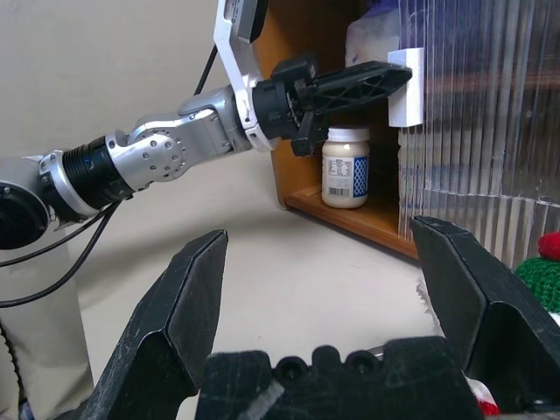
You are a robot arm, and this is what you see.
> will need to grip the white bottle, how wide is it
50 mm
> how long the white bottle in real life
88 mm
